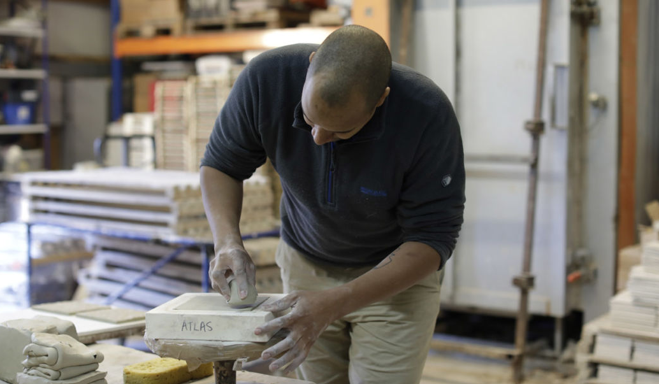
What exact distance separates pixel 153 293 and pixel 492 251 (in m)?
2.57

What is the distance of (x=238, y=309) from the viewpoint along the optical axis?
2.20m

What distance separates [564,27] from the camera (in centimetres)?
511

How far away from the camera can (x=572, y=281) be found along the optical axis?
5.28m

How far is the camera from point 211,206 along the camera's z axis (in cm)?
259

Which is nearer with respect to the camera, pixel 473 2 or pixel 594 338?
pixel 594 338

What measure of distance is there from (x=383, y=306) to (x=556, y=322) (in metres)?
3.29

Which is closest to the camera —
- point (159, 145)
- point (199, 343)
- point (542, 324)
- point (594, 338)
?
point (199, 343)

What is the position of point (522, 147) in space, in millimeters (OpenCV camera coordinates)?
(1365, -316, 5313)

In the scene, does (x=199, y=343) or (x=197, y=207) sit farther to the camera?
(x=197, y=207)

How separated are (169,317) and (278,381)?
1.47 feet

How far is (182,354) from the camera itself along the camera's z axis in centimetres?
213

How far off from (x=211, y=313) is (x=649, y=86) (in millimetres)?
5156

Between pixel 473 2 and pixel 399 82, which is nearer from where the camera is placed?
pixel 399 82

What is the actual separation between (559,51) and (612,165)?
2.97ft

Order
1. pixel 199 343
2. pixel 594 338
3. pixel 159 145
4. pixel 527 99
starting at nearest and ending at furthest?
pixel 199 343 < pixel 594 338 < pixel 527 99 < pixel 159 145

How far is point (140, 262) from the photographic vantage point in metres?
5.98

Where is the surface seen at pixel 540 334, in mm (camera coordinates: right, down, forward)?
(1697, 1145, 6053)

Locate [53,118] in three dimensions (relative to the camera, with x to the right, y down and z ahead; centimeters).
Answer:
(-421, -113, 1141)

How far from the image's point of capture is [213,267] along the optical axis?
2.30m

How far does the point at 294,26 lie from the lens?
9.10m

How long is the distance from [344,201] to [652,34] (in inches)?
187

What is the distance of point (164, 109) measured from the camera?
7.34m
